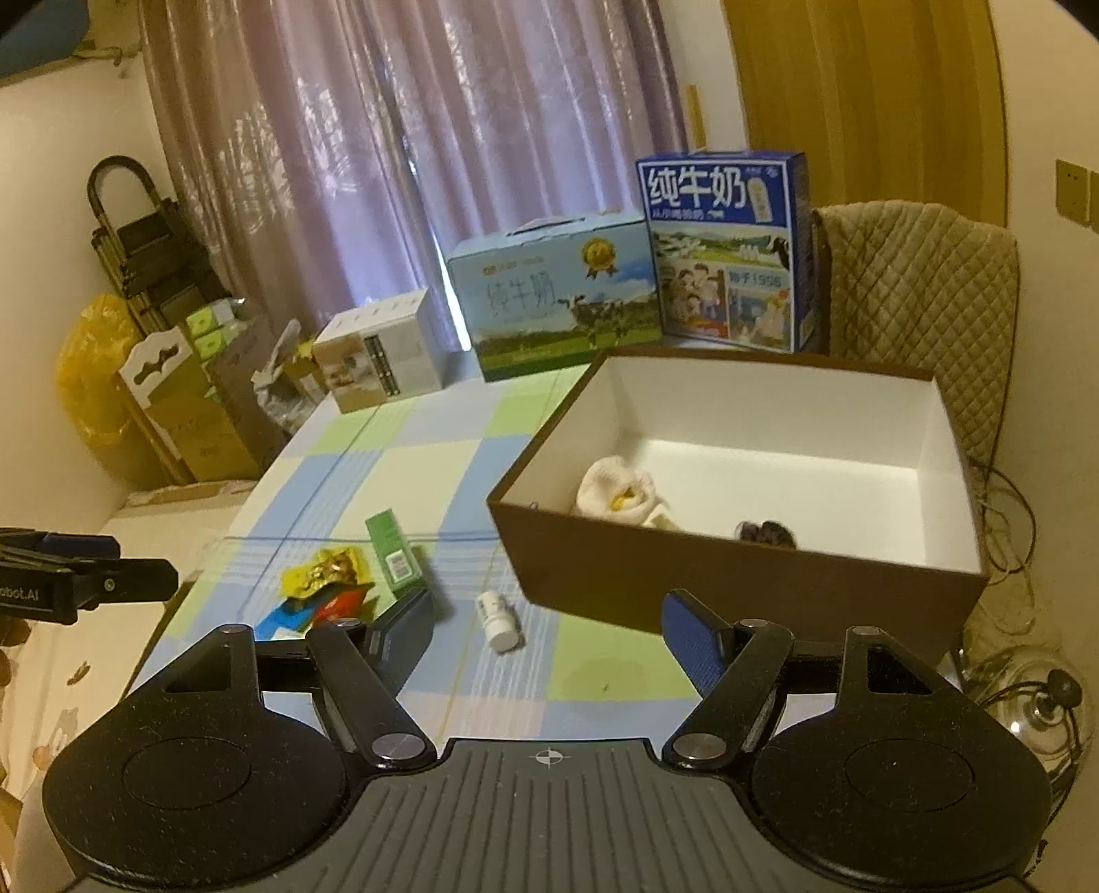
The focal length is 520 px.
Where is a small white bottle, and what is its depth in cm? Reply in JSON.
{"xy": [499, 622], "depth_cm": 39.3}
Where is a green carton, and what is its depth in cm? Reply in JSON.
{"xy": [395, 550], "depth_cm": 44.1}
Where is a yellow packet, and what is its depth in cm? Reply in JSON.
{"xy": [323, 574], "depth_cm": 48.9}
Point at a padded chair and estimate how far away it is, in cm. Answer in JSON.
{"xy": [921, 296], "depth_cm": 62.4}
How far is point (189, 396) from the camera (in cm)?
113.9
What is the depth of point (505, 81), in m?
1.21
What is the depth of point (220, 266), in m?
1.68
